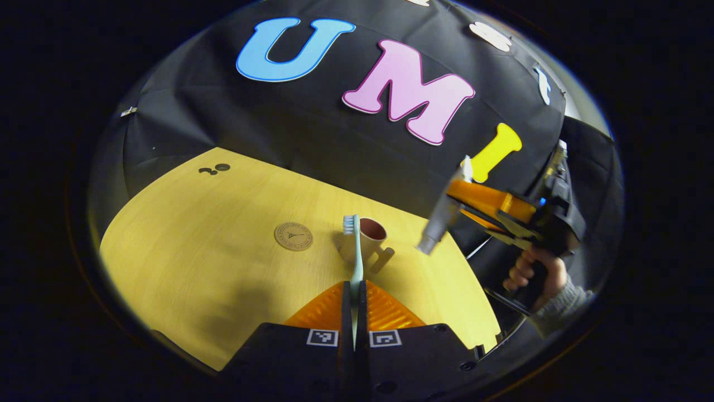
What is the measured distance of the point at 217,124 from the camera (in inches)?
16.91

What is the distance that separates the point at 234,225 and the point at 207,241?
0.081 metres

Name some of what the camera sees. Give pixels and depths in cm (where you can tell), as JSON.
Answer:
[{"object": "toothpaste tube", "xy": [440, 220]}, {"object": "black booth wall", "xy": [334, 146], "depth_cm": 54.1}, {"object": "wooden tabletop", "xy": [195, 245]}, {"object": "pale blue toothbrush", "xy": [358, 267]}, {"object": "round cork coaster", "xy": [293, 237], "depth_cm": 39.2}]

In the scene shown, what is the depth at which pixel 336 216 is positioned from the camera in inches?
20.86

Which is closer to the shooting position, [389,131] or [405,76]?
[405,76]

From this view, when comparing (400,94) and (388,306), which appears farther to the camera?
(400,94)

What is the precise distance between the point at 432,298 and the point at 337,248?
30.1 cm

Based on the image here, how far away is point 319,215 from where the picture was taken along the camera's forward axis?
0.502 metres

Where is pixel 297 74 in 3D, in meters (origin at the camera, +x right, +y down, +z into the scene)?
(-0.164, -0.408, 0.344)

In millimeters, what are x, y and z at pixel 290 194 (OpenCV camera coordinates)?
(-205, -37, 520)

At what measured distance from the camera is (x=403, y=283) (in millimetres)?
400

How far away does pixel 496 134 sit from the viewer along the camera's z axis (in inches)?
17.93

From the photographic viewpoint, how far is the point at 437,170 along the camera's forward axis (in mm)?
582

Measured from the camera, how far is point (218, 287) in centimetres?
20.3

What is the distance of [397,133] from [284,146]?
374mm

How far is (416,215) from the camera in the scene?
75.5 cm

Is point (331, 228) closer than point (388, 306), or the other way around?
point (388, 306)

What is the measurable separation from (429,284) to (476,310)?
0.784 feet
